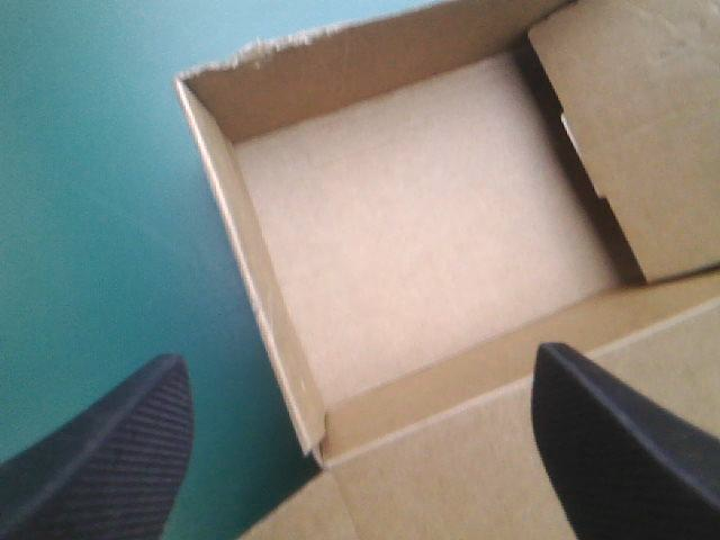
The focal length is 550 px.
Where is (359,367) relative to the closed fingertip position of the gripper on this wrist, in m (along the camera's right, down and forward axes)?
(0.001, 0.044, 0.215)

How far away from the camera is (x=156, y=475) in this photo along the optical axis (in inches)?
4.02

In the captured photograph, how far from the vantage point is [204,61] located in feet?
1.176

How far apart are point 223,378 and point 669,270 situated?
0.258 m

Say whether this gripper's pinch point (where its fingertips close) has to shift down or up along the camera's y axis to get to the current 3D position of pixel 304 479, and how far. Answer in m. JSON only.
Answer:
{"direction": "down", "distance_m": 0.105}

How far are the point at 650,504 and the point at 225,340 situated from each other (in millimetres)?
283

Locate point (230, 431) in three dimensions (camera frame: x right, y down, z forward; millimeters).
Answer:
(-73, 110, 324)

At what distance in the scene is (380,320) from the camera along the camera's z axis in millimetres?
340

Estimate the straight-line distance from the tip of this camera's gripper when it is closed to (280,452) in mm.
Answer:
228

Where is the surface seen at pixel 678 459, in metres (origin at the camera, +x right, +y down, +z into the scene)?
(0.042, 0.029, 0.074)

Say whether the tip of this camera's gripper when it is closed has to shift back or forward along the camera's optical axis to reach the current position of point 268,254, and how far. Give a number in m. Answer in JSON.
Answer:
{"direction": "forward", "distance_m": 0.214}

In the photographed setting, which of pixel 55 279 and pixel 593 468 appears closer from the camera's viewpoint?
pixel 593 468

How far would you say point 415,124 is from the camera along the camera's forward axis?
0.362 meters

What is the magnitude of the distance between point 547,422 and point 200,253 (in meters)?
0.265

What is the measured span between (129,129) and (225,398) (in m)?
0.175

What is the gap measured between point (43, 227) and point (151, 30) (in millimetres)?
141

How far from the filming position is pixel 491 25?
0.312 metres

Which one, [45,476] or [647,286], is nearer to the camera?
[45,476]

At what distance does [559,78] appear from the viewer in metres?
0.338

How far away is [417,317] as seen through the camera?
1.123 ft

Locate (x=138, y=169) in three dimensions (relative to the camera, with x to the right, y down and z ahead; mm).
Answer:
(-133, -45, 344)

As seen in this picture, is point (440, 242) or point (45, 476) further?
point (440, 242)

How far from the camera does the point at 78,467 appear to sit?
0.251ft

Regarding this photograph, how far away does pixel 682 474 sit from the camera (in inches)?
2.77

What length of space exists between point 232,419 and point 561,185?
0.252 metres
